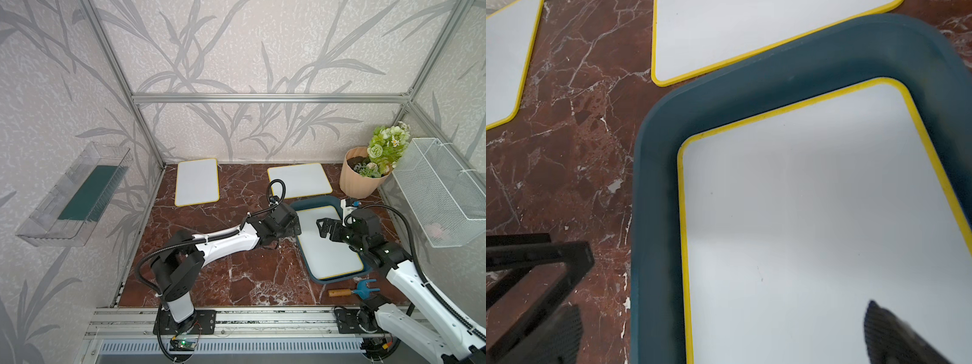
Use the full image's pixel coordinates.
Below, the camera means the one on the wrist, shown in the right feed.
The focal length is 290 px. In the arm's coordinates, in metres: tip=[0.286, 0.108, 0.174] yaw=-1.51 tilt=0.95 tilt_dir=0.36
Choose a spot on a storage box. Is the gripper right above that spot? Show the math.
Storage box: at (764, 63)
Spot straight below the gripper: (795, 307)
Gap right in the image ≈ -0.001 m
Gap up in the image ≈ 0.178 m
Image right, in the arm's axes = (cos(yaw), sin(yaw)) = (cos(-1.51), sin(-1.51)) = (0.061, -0.998)
Image up, in the arm's axes = (-sin(yaw), cos(yaw)) = (0.998, 0.061)
Move = gap right × image right + gap up × image up = -0.001 × (0.061, -0.998) + 0.178 × (0.998, 0.061) = (0.178, 0.012) m
New position = tip + move = (0.286, 0.108) + (0.178, 0.012) = (0.464, 0.120) m
Length of the move = √(0.178² + 0.012²) = 0.178 m
Lined up (within 0.02 m)? 0.178 ≥ 0.02, so no
